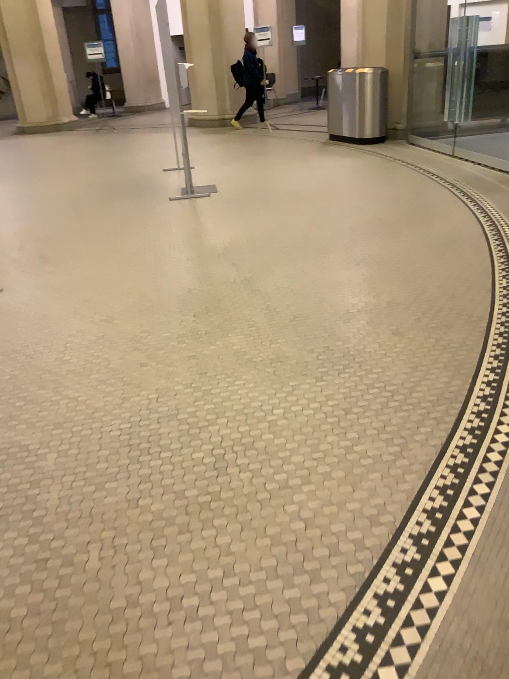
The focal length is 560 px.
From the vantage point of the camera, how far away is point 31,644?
1.48m

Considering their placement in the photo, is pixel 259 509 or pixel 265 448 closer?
pixel 259 509

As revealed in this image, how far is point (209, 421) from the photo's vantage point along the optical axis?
233 centimetres

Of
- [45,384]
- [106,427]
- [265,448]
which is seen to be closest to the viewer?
[265,448]

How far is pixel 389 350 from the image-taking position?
276 centimetres

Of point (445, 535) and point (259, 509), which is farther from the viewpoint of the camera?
point (259, 509)

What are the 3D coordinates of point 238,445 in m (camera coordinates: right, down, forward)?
(-0.06, 0.44, 2.17)

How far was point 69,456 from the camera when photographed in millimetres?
2180

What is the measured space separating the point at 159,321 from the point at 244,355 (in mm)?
705

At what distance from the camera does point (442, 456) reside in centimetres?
202

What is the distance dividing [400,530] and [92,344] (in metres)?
1.96

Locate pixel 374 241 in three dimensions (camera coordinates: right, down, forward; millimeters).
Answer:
(922, -694, 4305)

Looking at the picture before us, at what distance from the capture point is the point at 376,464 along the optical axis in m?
2.01

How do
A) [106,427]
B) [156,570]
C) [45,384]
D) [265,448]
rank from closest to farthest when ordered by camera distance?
[156,570]
[265,448]
[106,427]
[45,384]

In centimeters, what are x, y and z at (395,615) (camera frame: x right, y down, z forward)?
(37, 74, 147)

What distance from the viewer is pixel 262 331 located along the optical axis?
306 centimetres

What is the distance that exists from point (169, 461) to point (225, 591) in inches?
25.1

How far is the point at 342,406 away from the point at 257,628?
108cm

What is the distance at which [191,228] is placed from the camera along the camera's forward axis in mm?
4984

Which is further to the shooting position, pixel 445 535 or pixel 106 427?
pixel 106 427

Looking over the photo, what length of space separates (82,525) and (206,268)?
97.7 inches

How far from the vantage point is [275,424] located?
2283 mm

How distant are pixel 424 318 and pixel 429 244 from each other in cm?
130
